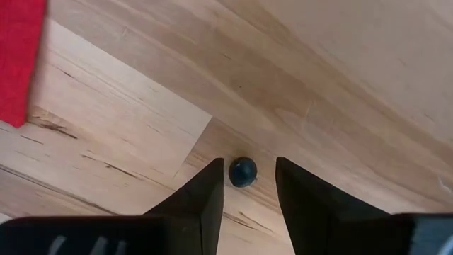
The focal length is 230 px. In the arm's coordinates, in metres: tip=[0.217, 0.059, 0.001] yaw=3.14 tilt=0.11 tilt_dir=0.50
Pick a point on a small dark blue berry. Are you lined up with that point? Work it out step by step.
Small dark blue berry: pixel (243, 171)
Going straight down, the gripper lands at: (253, 150)
Gap right in the picture ≈ -0.005 m
Gap up in the picture ≈ -0.008 m
Picture right, in the arm's axes = (cos(yaw), sin(yaw)) = (cos(3.14), sin(3.14)) = (-1.000, 0.002)
Picture up, in the arm's axes = (-sin(yaw), cos(yaw)) = (-0.002, -1.000)
Move = gap right × picture right + gap up × picture up = -0.005 × (-1.000, 0.002) + (-0.008) × (-0.002, -1.000) = (0.005, 0.008) m
New position = tip + move = (0.217, 0.059) + (0.005, 0.008) = (0.222, 0.067) m
Length of the move = √(0.005² + 0.008²) = 0.009 m
Lined up (within 0.02 m)? 0.009 < 0.02, so yes
